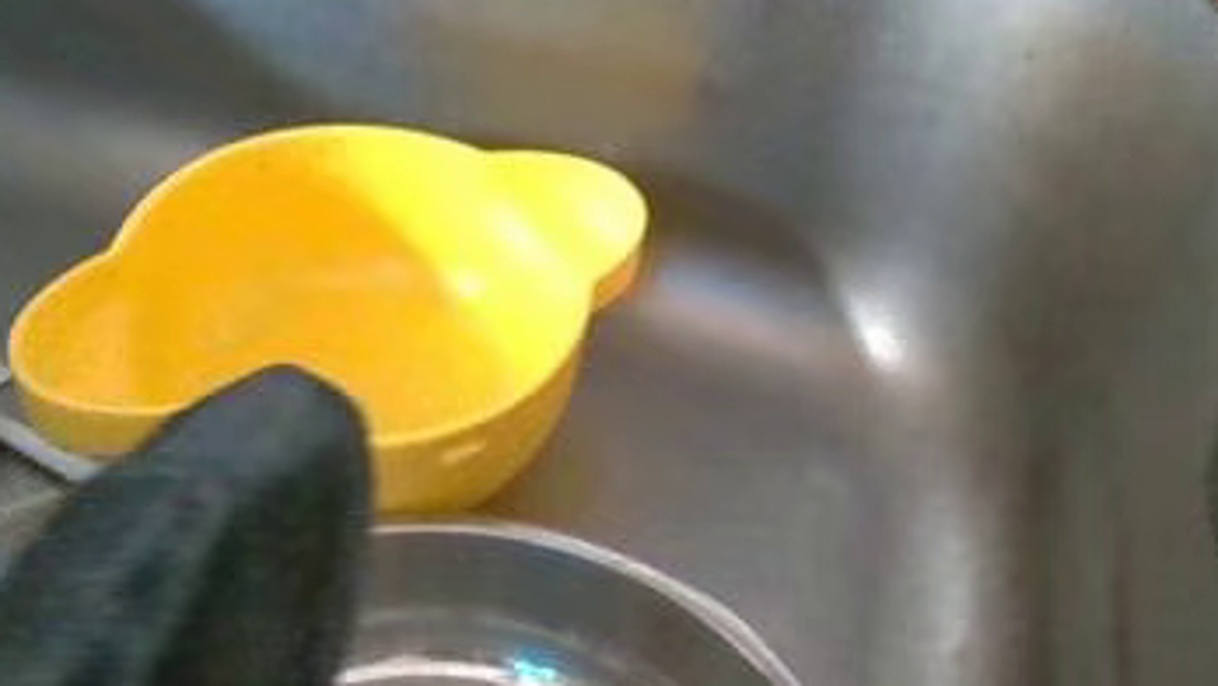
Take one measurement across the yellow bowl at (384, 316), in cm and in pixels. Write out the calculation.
Real size ≈ 11.0 cm
Endpoints: (84, 259), (583, 354)
Size in the image = sqrt((583 - 84)^2 + (354 - 259)^2) = 508 px
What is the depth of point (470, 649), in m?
0.296
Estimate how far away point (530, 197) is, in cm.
34.9
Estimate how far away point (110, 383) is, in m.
0.296
